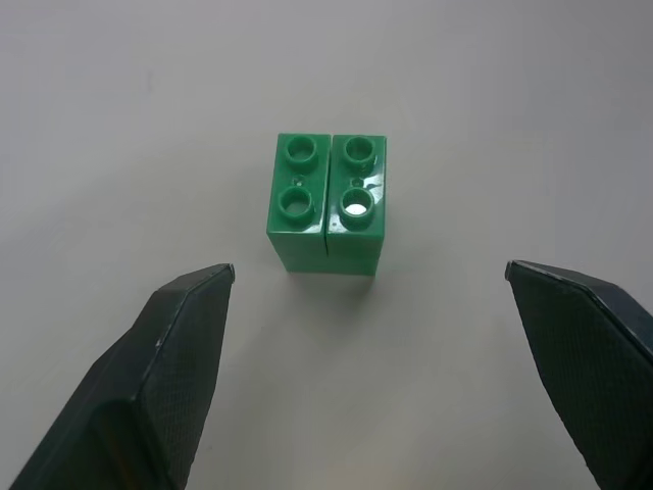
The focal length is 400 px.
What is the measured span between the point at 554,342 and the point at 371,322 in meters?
0.057

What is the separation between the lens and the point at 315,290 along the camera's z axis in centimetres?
13.2

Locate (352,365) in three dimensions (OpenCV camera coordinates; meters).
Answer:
(0.008, 0.036, 0.123)

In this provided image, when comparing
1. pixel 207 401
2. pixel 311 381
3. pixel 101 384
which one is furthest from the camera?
pixel 311 381

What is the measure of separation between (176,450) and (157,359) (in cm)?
1.7

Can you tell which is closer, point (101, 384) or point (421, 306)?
point (101, 384)

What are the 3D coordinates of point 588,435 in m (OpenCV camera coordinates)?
(0.046, 0.033, 0.070)

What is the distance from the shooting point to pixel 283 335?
12.7 centimetres

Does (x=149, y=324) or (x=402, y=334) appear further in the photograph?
(x=402, y=334)

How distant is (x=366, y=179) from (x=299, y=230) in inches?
0.93

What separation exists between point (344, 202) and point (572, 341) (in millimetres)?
61

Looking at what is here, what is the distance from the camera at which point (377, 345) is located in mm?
125

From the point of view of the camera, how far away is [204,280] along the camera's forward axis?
8.3 cm

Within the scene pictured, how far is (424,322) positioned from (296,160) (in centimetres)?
6.3

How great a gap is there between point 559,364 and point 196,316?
2.81 inches

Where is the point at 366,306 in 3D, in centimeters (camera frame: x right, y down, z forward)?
(1.3, 1.9, 13.0)

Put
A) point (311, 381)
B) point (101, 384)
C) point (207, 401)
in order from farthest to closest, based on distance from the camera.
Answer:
point (311, 381)
point (207, 401)
point (101, 384)

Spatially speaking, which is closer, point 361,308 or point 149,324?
point 149,324

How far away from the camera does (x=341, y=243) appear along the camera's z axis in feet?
0.372

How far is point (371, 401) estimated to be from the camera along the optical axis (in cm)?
11.8

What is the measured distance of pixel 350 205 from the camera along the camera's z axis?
11.0 centimetres

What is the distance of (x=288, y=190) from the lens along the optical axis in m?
0.108

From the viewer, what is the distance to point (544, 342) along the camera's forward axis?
85 millimetres
